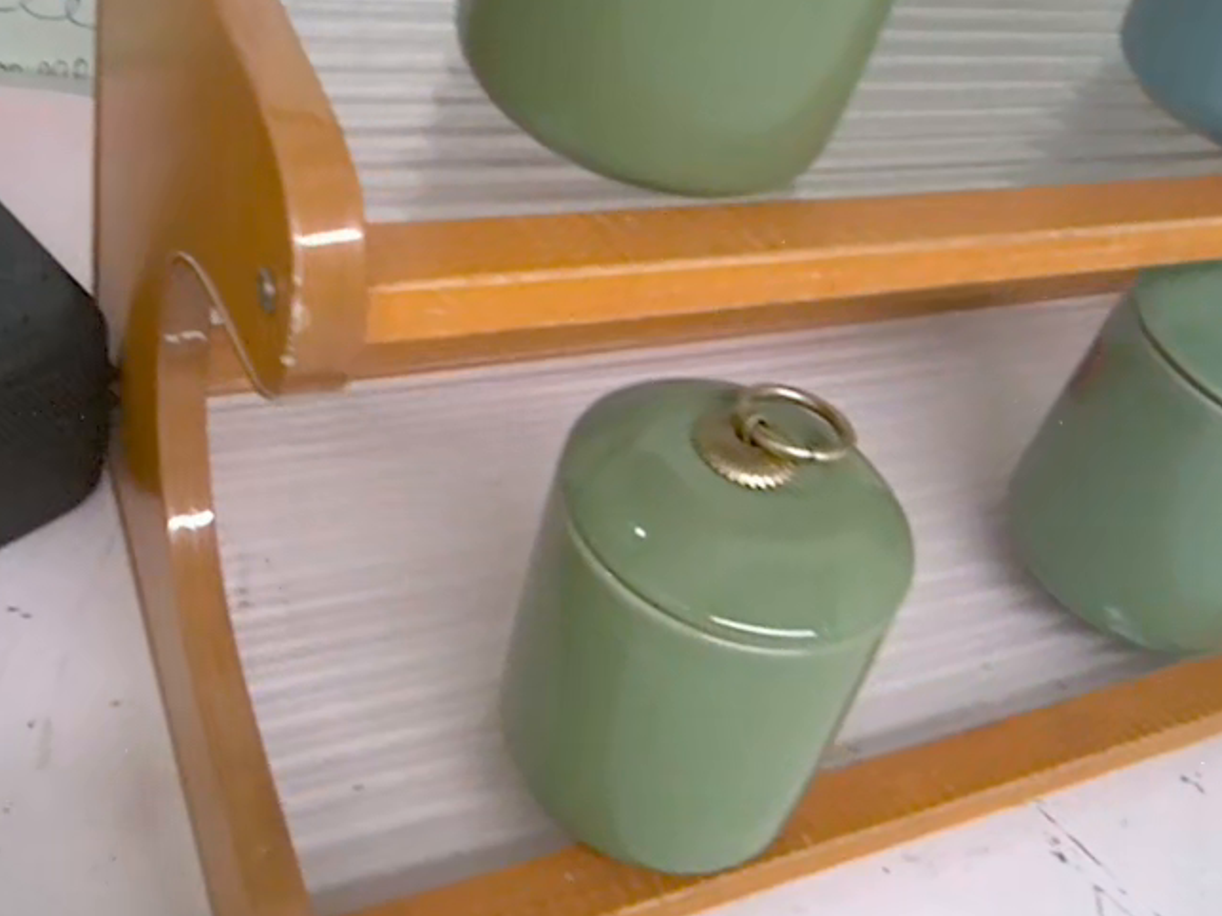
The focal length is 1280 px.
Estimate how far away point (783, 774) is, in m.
0.267
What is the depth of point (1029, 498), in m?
0.390
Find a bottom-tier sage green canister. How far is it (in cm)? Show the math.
Pixel: (704, 652)
Edges: (646, 868), (766, 387)
Apparent size = √((766 − 646)² + (868 − 387)²) = 496 px
True size ≈ 9.9 cm
Depth = focal length × true size / apparent size = 1280 × 9.9 / 496 = 25.5 cm
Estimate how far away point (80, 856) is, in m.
0.279
